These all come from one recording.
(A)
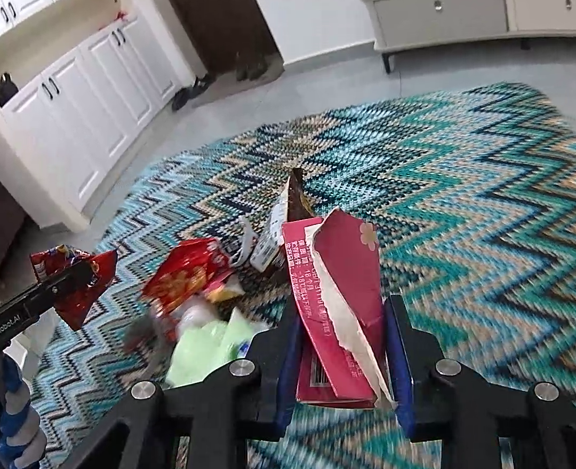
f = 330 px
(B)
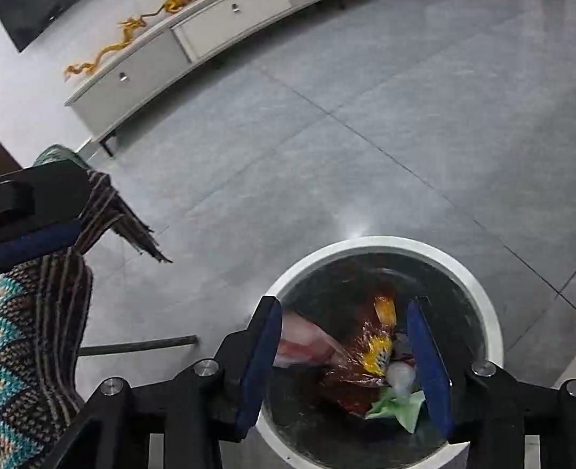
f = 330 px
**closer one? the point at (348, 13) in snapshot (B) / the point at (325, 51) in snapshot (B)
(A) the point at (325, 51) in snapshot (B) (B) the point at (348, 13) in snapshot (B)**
A

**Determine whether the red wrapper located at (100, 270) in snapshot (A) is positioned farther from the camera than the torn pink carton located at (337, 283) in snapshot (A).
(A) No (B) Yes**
B

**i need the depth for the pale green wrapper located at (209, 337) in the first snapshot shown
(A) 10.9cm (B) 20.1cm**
B

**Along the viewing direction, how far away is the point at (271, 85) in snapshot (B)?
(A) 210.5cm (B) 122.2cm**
B

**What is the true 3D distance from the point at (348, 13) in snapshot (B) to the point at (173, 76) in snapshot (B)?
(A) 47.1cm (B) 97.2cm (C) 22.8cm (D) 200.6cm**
B

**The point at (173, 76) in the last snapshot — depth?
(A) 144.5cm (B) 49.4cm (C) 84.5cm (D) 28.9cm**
A

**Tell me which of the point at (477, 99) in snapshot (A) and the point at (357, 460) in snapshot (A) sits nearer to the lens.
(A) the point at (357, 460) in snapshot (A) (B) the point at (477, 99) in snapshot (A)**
A

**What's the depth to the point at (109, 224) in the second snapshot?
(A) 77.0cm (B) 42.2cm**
B

